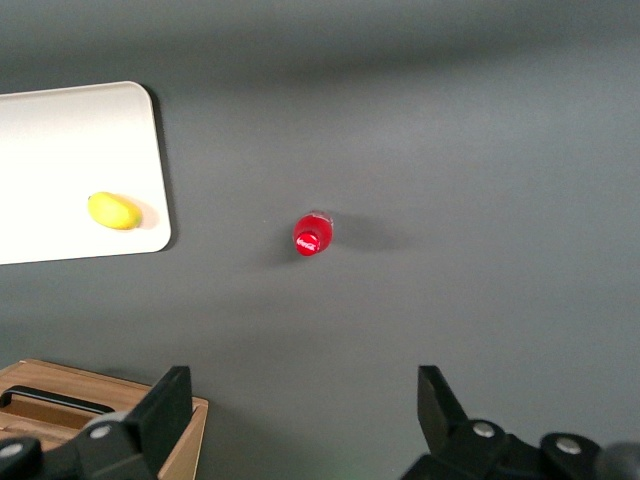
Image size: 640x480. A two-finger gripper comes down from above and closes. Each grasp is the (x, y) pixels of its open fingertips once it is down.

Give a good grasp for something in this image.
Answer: [[107, 231], [126, 190]]

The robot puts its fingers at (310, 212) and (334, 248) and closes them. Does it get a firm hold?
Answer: No

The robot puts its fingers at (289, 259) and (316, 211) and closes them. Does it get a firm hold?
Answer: Yes

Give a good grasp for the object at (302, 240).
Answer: [[292, 228], [330, 243]]

